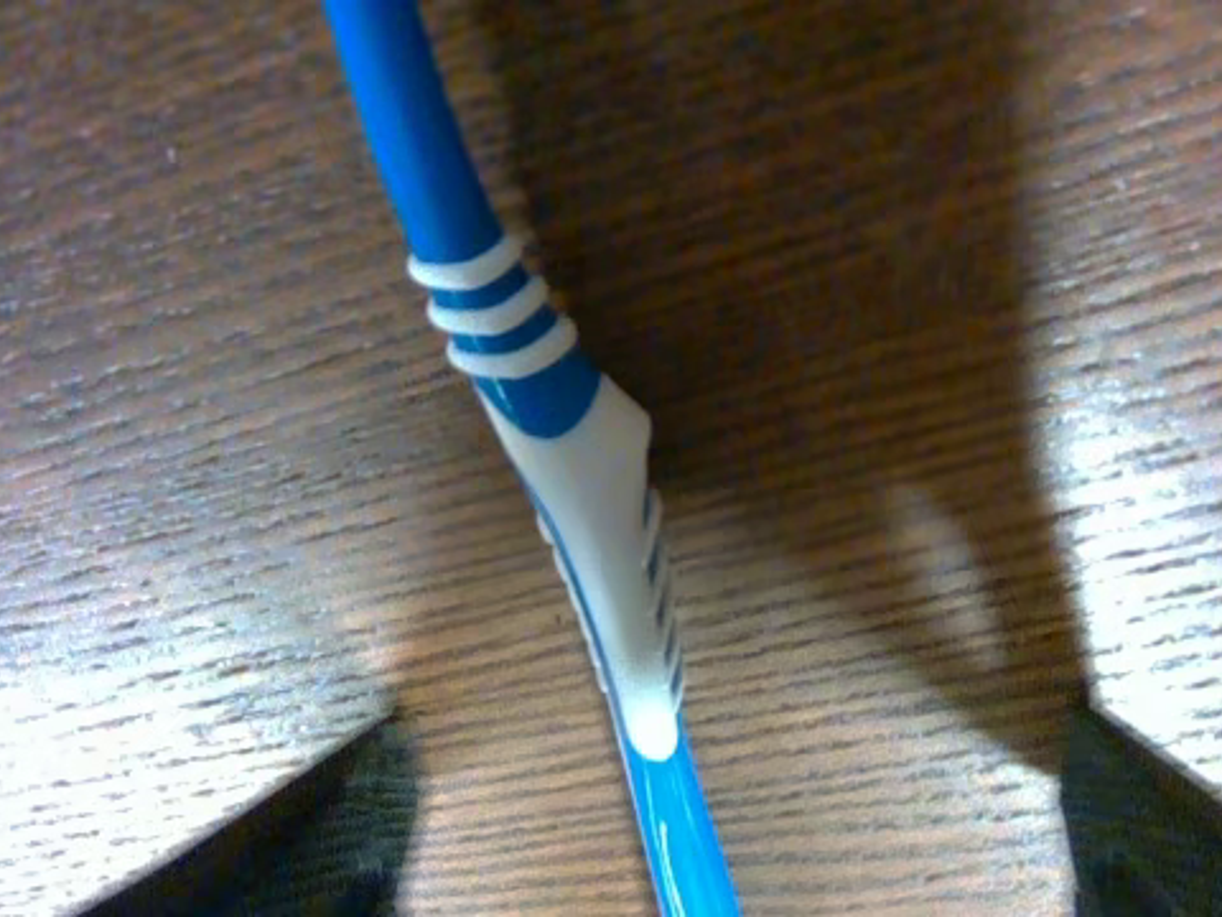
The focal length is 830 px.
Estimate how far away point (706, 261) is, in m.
0.068
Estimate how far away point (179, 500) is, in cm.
8.0
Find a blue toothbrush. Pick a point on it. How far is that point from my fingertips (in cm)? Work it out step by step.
Where the fingertips would meet: at (714, 759), depth: about 9.5 cm
Blue toothbrush: at (574, 429), depth: about 6.3 cm
Ahead = object depth - fingertip depth = 6.3 - 9.5 = -3.2 cm
Right of the fingertips: about -1.1 cm
Down from the fingertips: about -3.7 cm
Straight-line distance = sqrt(ahead^2 + right^2 + down^2) = sqrt((-3.2)^2 + (-1.1)^2 + (-3.7)^2) = 5.0 cm
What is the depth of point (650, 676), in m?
0.073
